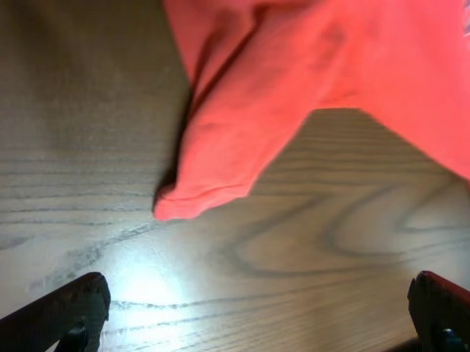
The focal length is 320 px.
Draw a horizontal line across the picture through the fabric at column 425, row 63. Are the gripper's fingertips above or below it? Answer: Below
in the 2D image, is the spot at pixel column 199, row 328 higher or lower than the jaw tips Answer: Lower
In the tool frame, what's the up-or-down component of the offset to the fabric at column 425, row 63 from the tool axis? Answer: Up 0.038 m
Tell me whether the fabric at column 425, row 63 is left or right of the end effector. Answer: Right
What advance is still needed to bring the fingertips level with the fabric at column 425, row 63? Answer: Roughly 0.243 m
